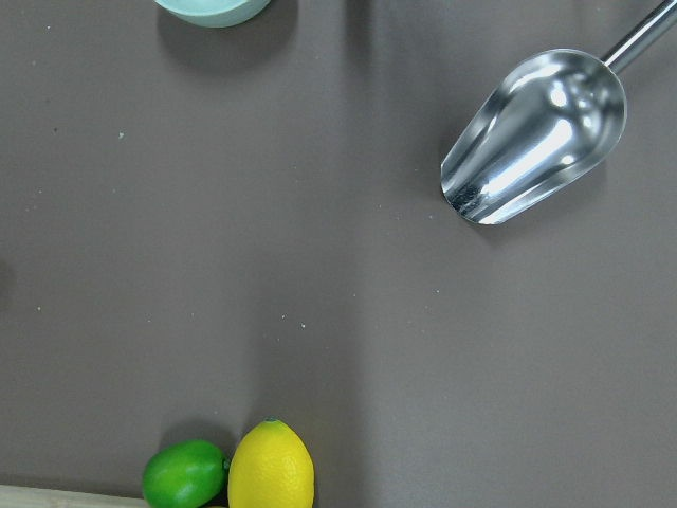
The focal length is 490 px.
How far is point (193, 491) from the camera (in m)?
0.383
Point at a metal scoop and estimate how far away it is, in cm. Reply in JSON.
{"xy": [551, 121], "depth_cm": 38.5}
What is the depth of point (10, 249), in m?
0.465
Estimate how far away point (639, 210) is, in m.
0.399
